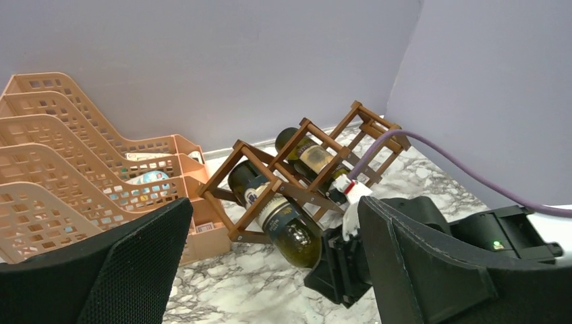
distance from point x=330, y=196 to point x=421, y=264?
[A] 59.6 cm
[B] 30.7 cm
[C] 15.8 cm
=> B
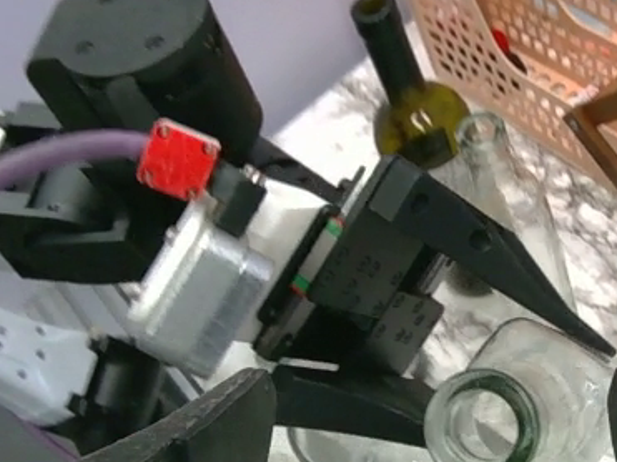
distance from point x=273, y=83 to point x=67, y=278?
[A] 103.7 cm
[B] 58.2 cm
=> B
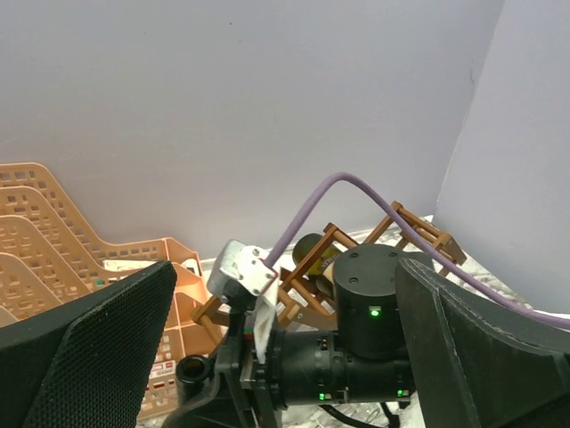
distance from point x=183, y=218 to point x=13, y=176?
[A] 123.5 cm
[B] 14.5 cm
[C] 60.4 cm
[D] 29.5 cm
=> D
